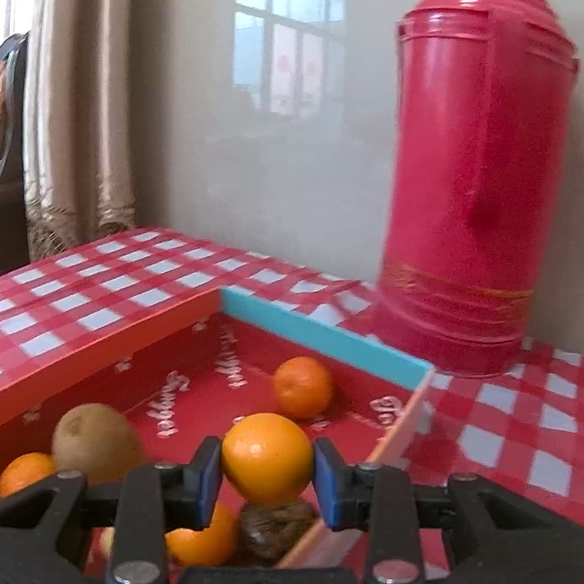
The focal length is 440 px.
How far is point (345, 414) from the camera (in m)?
0.288
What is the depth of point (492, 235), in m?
0.281
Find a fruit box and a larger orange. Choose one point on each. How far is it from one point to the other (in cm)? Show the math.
Fruit box: at (185, 370), depth: about 31.6 cm
Larger orange: at (303, 386), depth: about 26.7 cm
Gap in the image plane: about 8.2 cm
Depth gap = 31.6 - 26.7 = 4.9 cm
Total distance = sqrt(gap in the image plane^2 + depth gap^2) = sqrt(8.2^2 + 4.9^2) = 9.6 cm
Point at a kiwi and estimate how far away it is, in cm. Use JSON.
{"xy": [94, 439], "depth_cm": 18.4}
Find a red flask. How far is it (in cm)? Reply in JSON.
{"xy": [477, 159], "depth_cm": 24.2}
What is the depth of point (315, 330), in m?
0.286
